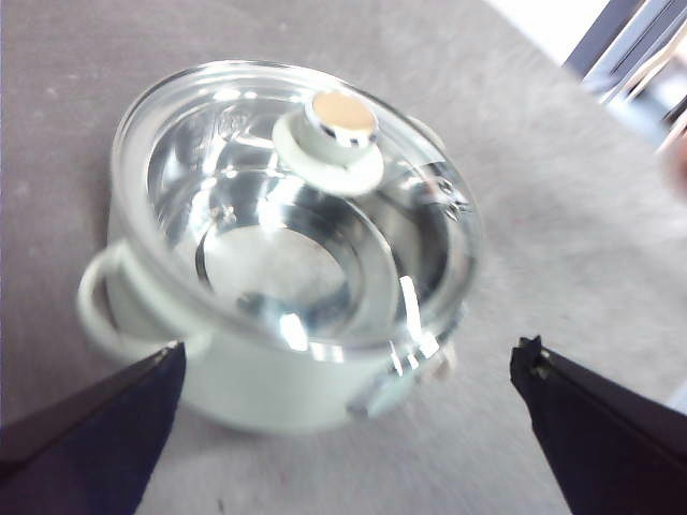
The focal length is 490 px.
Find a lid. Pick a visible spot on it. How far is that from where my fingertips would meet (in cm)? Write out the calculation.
Where the fingertips would meet: at (351, 356), depth ≈ 13.3 cm
Lid: at (290, 205), depth ≈ 42.8 cm
Ahead = object depth - fingertip depth = 42.8 - 13.3 = 29.5 cm
Right of the fingertips ≈ -5.4 cm
Down from the fingertips ≈ -7.3 cm
Straight-line distance = √(ahead² + right² + down²) = √(29.5² + (-5.4)² + (-7.3)²) = 30.9 cm
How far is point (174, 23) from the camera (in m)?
0.605
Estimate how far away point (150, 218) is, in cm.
26.8
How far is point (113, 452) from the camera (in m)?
0.082
